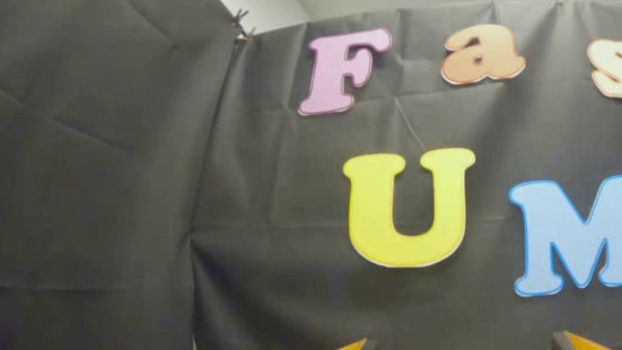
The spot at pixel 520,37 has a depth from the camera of 92.9 centimetres.
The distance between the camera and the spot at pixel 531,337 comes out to 64.7 centimetres.
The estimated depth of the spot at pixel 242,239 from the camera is 109.4 centimetres.
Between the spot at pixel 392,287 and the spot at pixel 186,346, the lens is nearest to the spot at pixel 392,287.
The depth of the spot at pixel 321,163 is 106.5 centimetres.
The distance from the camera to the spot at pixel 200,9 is 121.8 centimetres.
